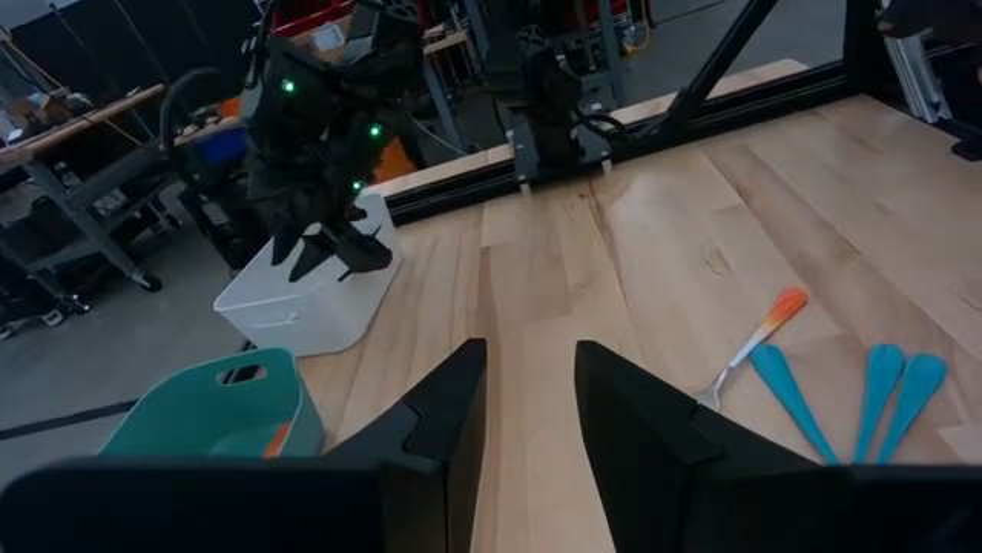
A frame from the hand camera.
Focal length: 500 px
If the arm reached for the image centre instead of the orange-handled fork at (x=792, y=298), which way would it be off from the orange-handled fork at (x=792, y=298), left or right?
left
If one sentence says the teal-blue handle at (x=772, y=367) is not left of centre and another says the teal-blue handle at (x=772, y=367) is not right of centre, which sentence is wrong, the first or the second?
the second
